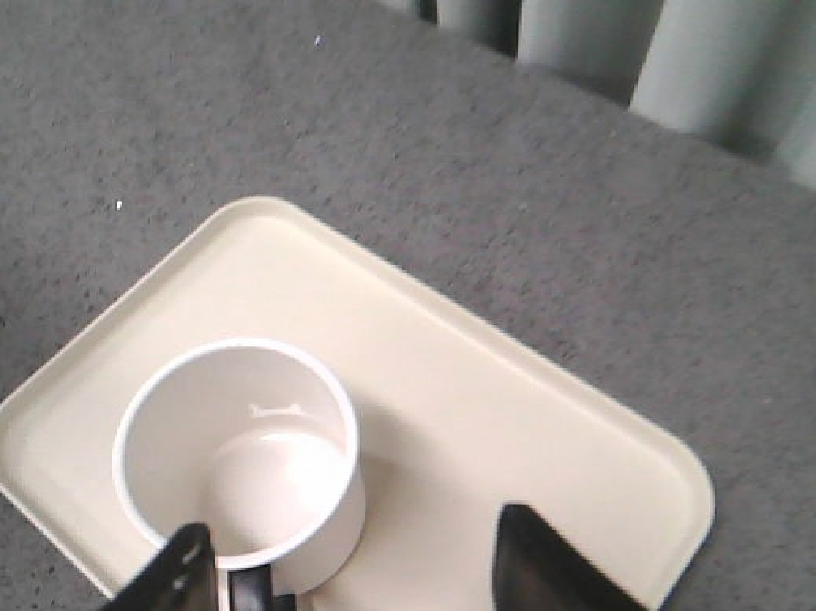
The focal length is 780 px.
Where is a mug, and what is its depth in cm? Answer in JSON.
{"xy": [237, 441], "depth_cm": 38.8}
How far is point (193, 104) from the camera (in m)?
0.52
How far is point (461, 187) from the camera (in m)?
0.46
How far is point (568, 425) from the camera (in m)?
0.38
